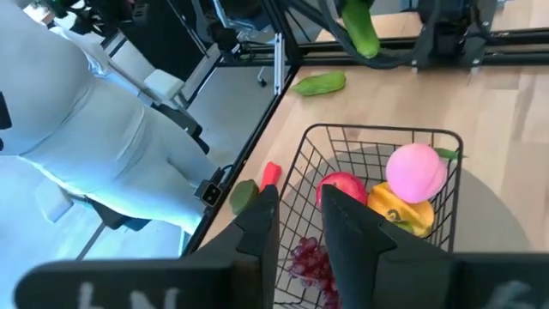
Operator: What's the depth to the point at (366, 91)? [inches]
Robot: 24.7 inches.
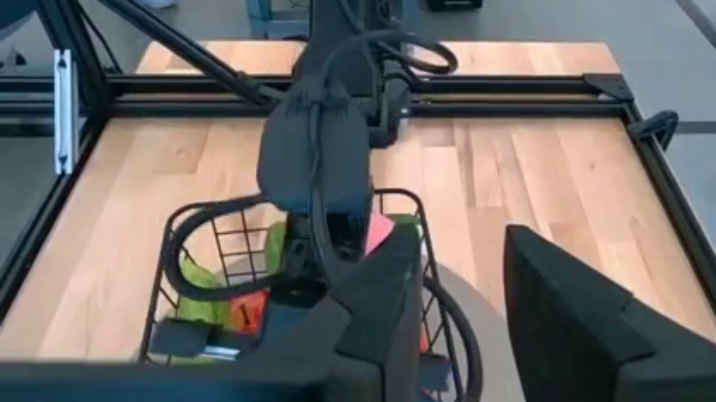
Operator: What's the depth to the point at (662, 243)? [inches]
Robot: 24.0 inches.
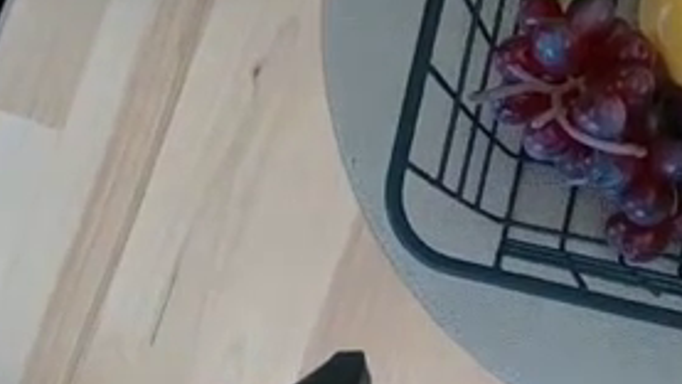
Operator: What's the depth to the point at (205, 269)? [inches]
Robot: 14.3 inches.
